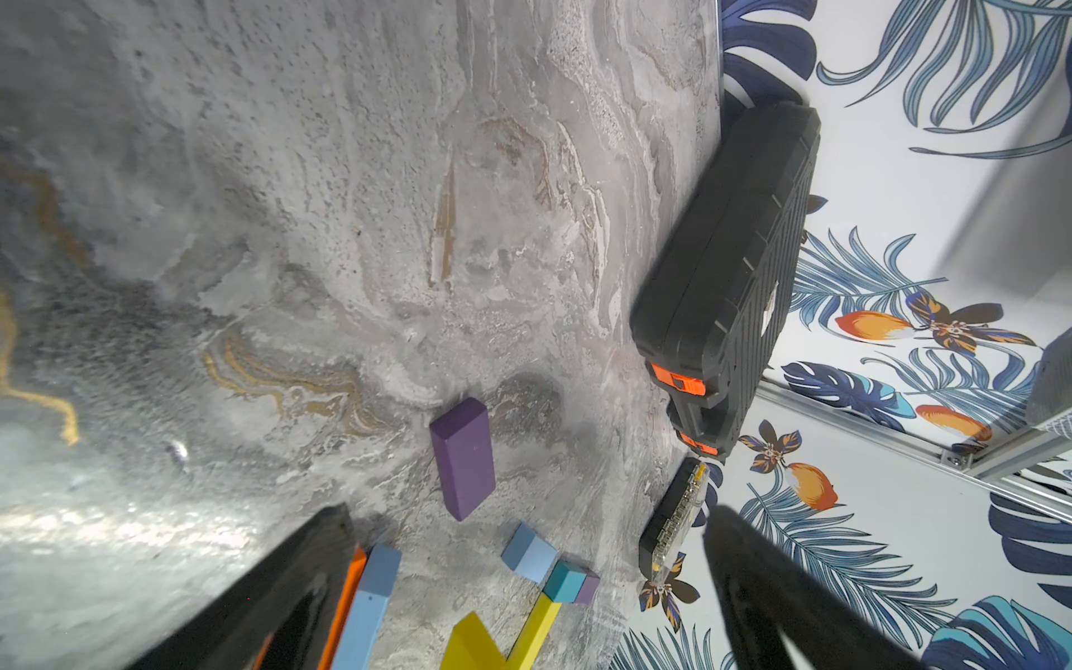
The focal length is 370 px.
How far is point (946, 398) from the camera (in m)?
0.594
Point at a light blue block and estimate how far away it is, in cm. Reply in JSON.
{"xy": [530, 554], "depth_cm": 29.4}
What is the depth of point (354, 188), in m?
0.134
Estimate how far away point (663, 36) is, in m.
0.256
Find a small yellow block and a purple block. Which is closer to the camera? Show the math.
Small yellow block: pixel (541, 620), depth ≈ 35.1 cm
Purple block: pixel (459, 429), depth ≈ 19.0 cm
Comparison: 19.0 < 35.1
Answer: purple block
